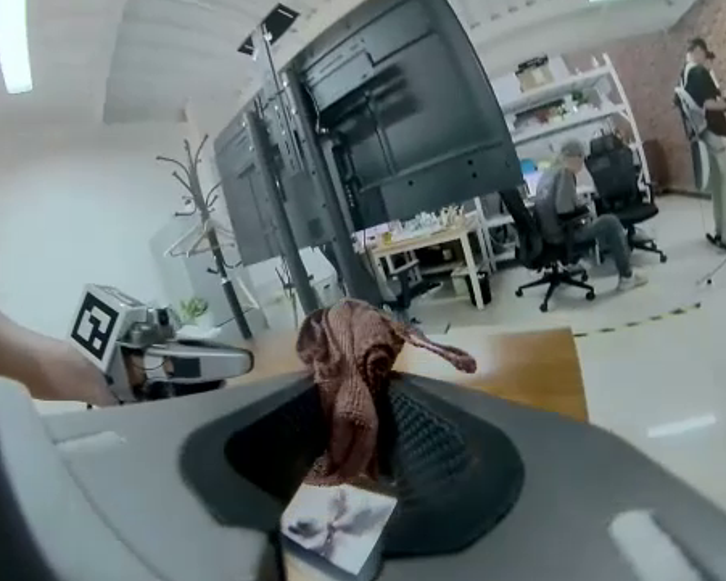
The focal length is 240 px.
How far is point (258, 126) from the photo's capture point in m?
0.65

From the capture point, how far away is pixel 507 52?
181.9 centimetres

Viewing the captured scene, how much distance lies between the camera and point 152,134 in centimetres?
169.9

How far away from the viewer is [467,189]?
0.50 metres

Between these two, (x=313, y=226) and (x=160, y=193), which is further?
(x=160, y=193)

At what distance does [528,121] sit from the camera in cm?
211.1

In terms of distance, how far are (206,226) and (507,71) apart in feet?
11.53

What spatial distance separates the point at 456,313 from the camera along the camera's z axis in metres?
2.22

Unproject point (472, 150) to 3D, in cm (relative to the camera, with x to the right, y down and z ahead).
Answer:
(25.5, -31.4, 47.3)

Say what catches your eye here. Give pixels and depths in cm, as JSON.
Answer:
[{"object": "reddish-brown cloth", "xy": [348, 369], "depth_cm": 10.0}]

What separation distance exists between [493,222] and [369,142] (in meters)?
2.68

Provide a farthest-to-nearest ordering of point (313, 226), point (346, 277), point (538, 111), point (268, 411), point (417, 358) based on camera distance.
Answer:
point (538, 111) → point (313, 226) → point (346, 277) → point (417, 358) → point (268, 411)

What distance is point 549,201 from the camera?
1.42 metres

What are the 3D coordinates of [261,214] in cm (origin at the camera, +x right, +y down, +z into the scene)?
(-42.1, -30.6, 92.0)

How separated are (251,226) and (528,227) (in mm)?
1815

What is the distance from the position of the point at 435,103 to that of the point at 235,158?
89.3cm

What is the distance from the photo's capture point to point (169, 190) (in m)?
1.88

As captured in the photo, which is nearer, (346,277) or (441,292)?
(346,277)
